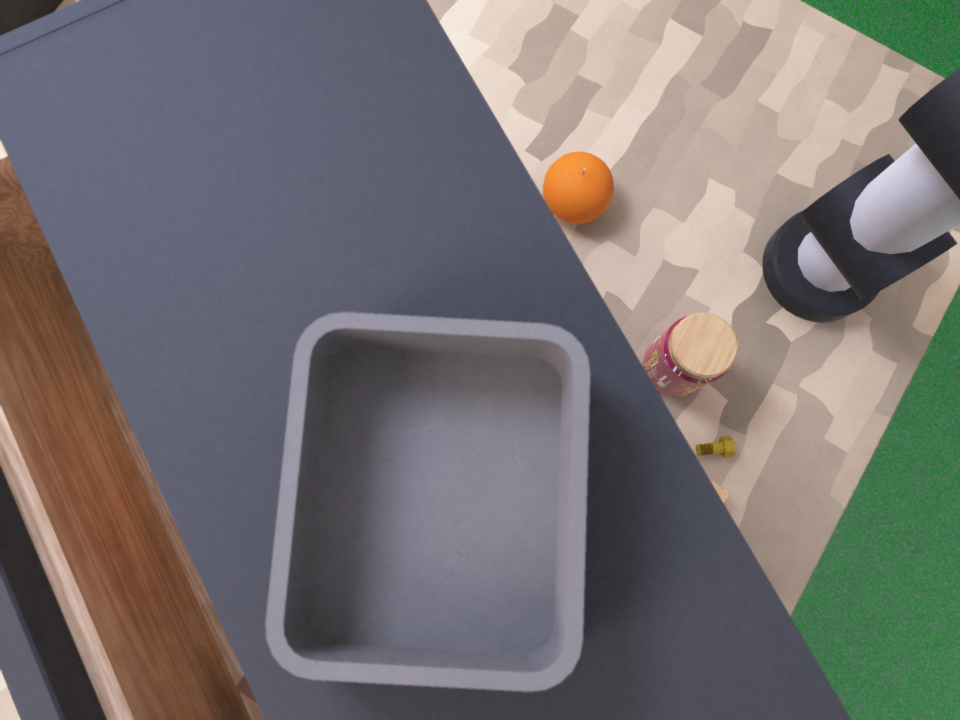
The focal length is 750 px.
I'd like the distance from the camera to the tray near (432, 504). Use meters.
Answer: 0.236 metres
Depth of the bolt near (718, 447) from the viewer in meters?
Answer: 0.769 metres
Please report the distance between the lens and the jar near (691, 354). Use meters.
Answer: 0.689 metres
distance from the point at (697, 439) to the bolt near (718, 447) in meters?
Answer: 0.024 metres
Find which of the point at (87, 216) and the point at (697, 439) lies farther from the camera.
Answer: The point at (697, 439)
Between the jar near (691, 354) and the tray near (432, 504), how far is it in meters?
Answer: 0.501 metres
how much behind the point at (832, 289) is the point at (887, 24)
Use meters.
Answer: 1.165 metres
